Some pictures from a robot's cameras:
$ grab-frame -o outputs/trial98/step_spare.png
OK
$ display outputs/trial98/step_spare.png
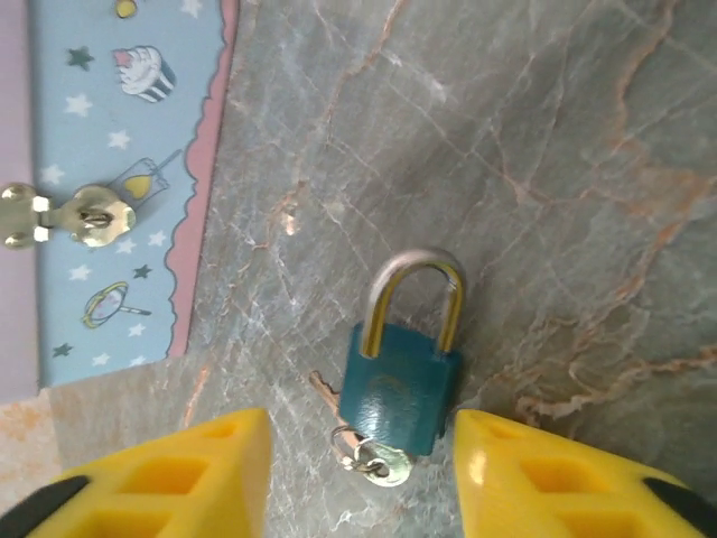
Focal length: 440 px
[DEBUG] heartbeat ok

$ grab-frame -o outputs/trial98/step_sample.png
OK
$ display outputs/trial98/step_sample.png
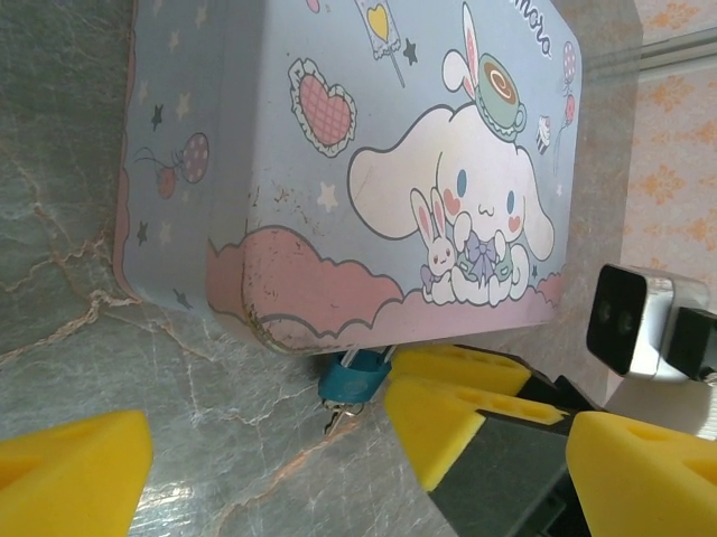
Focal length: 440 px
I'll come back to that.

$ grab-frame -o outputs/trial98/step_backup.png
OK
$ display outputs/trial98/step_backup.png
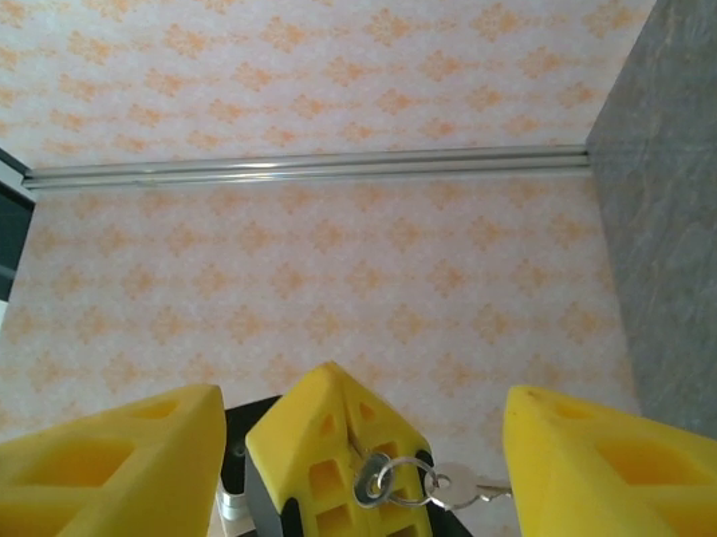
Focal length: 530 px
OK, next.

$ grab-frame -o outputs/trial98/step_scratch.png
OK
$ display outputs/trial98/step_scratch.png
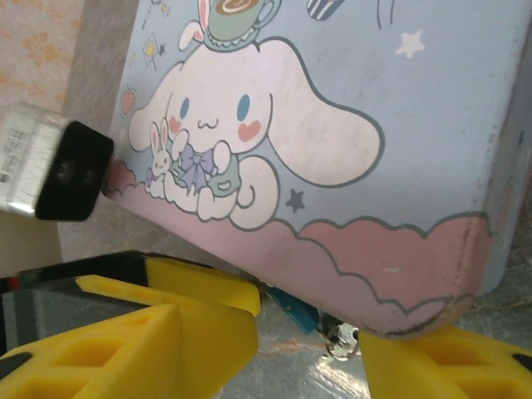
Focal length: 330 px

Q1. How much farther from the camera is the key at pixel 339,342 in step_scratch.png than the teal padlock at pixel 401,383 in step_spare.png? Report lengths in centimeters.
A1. 5 centimetres.

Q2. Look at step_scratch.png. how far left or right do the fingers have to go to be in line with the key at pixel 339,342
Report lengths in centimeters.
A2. Right 3 centimetres.

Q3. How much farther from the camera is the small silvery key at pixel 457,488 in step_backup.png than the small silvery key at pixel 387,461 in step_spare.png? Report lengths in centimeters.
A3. 3 centimetres.

